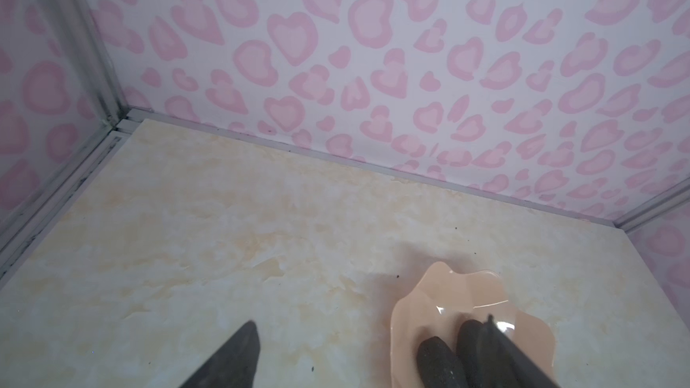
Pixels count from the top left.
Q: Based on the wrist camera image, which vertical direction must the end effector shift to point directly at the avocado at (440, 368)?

Down.

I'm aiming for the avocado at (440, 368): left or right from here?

Right.

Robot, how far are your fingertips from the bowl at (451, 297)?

0.344 metres.

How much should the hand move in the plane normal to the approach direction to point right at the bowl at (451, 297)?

0.129 metres right and 0.229 metres down.

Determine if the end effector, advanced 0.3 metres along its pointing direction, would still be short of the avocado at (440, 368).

No.

